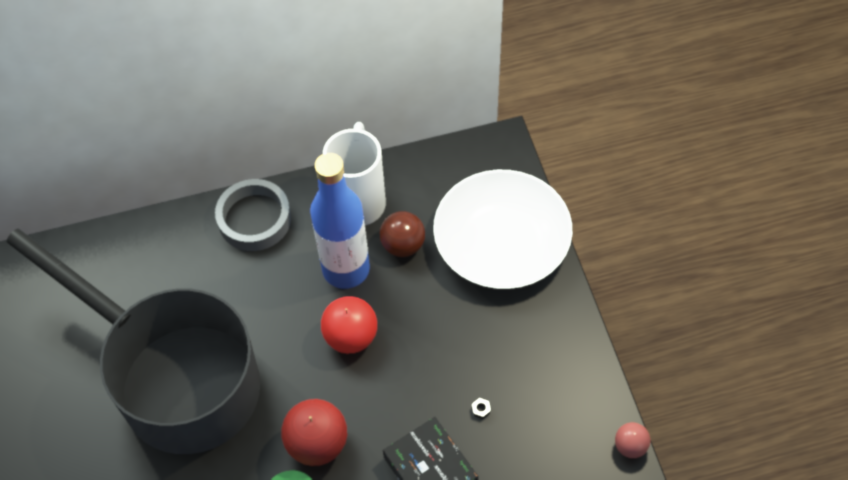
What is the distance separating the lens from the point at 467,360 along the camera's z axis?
1.460 meters

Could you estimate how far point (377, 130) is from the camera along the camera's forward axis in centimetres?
180.7

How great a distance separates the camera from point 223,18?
1.519 meters

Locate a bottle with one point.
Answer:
[339, 226]

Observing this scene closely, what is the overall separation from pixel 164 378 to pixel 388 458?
0.294 m

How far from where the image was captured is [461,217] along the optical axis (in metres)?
1.549

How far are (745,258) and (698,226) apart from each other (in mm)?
104

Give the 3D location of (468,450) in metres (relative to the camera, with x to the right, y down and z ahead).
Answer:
(0.051, 0.243, 1.402)

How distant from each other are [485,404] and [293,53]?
53.8 centimetres

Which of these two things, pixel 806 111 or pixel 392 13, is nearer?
pixel 392 13

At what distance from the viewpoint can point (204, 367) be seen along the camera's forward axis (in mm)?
1459

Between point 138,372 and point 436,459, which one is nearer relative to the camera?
point 436,459

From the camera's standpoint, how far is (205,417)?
1.332 metres

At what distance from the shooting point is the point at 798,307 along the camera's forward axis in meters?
2.169

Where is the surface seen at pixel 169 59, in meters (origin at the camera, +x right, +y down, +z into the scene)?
(-0.326, -0.231, 1.555)

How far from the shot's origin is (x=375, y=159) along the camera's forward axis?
1524 millimetres

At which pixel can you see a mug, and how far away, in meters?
[358,160], 1.549 meters

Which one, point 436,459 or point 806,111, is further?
point 806,111

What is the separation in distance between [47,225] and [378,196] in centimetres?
55.9
